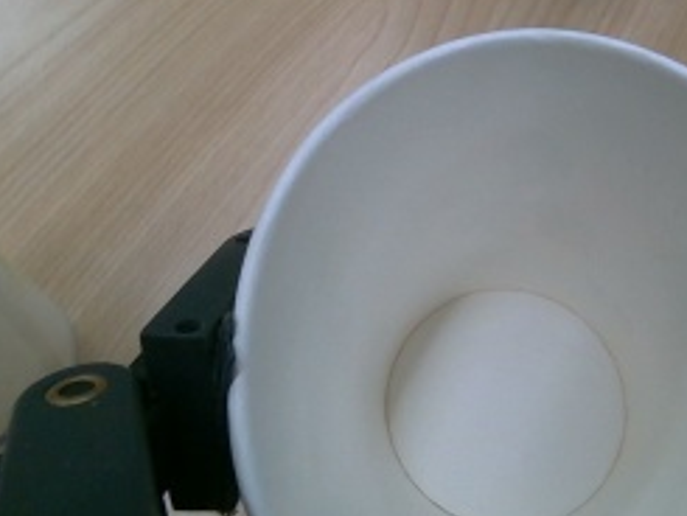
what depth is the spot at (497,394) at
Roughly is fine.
12 centimeters.
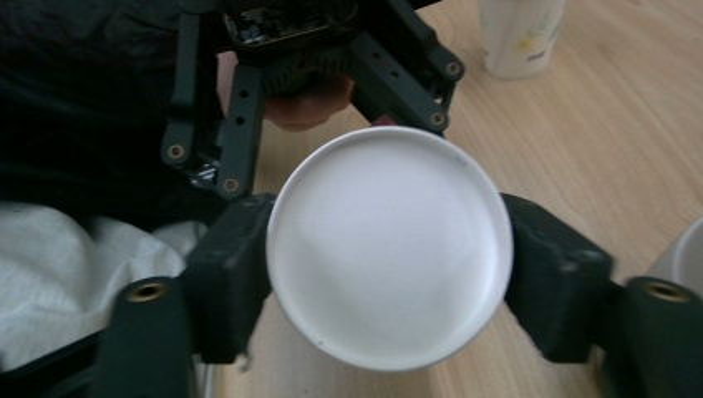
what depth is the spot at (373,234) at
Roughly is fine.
8 centimeters.
